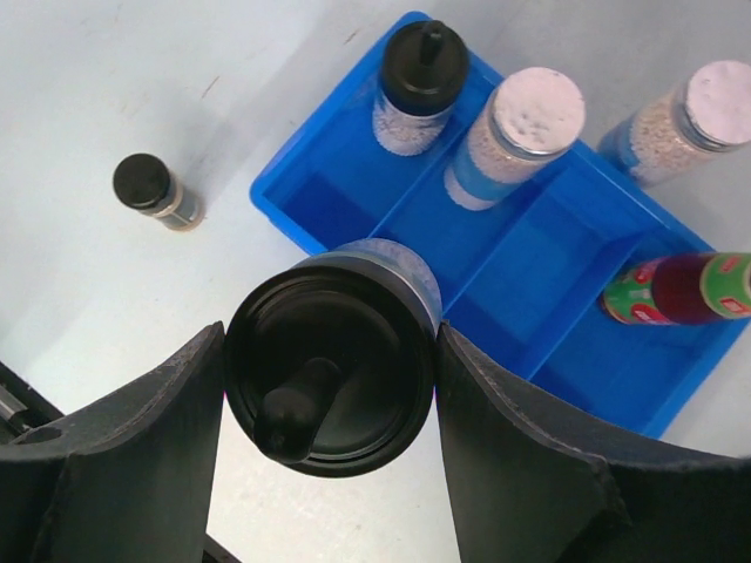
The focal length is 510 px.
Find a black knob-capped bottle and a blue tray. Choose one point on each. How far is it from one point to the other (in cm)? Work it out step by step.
Black knob-capped bottle: at (364, 353), depth: about 13.7 cm
Blue tray: at (553, 283), depth: about 45.0 cm
Difference across the image: about 18.6 cm
Depth difference = 45.0 - 13.7 = 31.3 cm
Straight-line distance = sqrt(difference across the image^2 + depth difference^2) = sqrt(18.6^2 + 31.3^2) = 36.4 cm
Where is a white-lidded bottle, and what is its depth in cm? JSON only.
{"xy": [516, 130], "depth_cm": 30.8}
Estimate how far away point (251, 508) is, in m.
0.44
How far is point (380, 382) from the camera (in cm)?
13.8
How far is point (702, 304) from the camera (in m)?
0.33
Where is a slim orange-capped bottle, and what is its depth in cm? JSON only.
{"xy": [705, 287], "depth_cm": 32.1}
